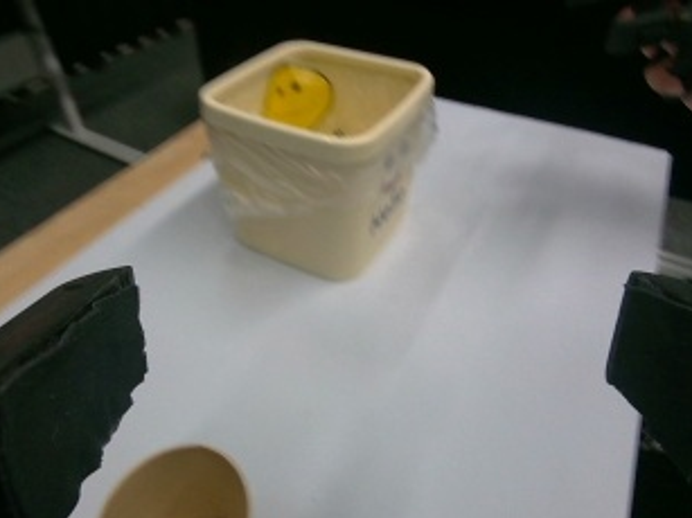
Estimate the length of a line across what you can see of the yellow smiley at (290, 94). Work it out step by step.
Physical size ≈ 6.4 cm
Edge pixels: (269, 89), (330, 104)
Apparent size = √((330 - 269)² + (104 - 89)²) = 63 px
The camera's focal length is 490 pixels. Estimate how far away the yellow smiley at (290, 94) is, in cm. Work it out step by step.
Distance from the camera = focal length × physical size / apparent size = 490 × 6.4 / 63 = 49.8 cm
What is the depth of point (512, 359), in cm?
39.2
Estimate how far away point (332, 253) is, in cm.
43.2
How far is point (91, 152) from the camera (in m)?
1.92
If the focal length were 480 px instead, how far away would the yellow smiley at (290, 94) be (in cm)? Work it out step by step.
Distance from the camera = focal length × physical size / apparent size = 480 × 6.4 / 63 = 48.8 cm
